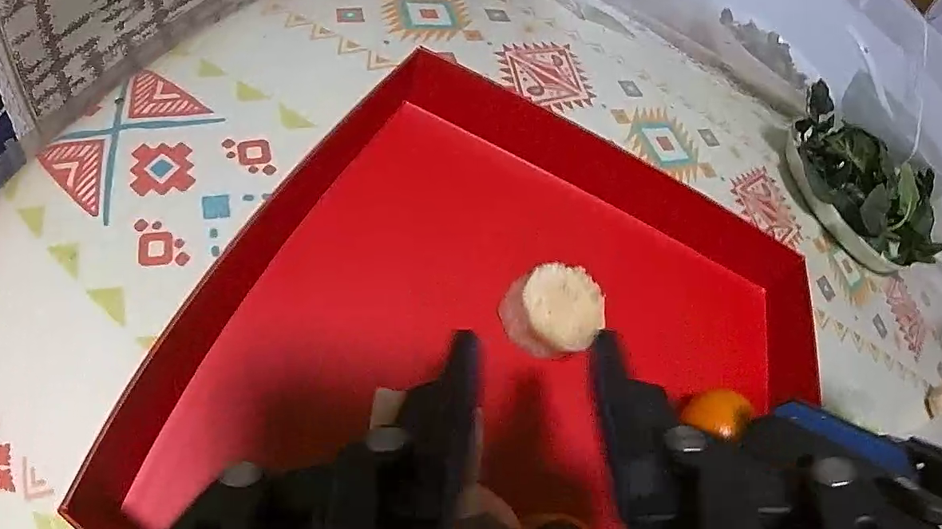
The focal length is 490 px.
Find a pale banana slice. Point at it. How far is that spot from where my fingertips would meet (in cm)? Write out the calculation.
Where the fingertips would meet: at (535, 345), depth ≈ 13.1 cm
Pale banana slice: at (556, 318), depth ≈ 17.0 cm
Forward = object depth − fingertip depth = 17.0 − 13.1 = 3.9 cm
Right of the fingertips ≈ 0.7 cm
Down from the fingertips ≈ 0.1 cm
Straight-line distance = √(forward² + right² + down²) = √(3.9² + 0.7² + 0.1²) = 4.0 cm
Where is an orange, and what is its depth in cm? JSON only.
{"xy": [718, 412], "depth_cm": 16.6}
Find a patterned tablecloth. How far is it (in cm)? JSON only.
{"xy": [141, 171], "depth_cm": 15.7}
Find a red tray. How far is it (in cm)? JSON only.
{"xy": [236, 314], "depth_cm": 14.3}
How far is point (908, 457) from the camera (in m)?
0.114
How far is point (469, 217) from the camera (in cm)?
21.1
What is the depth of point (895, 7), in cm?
42.0
